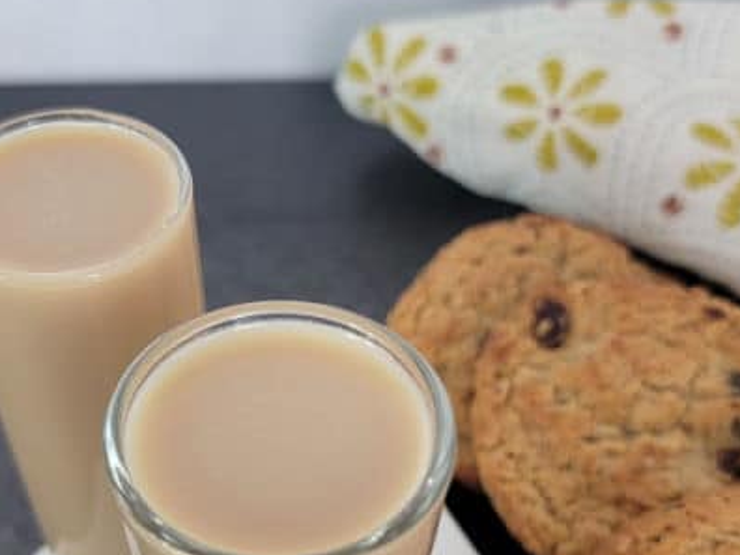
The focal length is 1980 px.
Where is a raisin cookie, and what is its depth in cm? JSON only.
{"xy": [638, 412], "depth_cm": 38.5}
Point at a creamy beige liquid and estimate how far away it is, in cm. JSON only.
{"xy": [283, 496], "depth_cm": 30.4}
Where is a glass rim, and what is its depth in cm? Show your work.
Location: (260, 316)
Endpoints: (103, 432), (455, 432)
Size in the image = 455 − 103 = 352 px
Physical size ≈ 5.5 cm
Distance = focal length × physical size ÷ size in the image = 1980 × 5.5 ÷ 352 = 30.9 cm
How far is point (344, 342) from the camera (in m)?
0.32
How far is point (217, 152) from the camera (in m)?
0.51
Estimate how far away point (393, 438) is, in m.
0.31
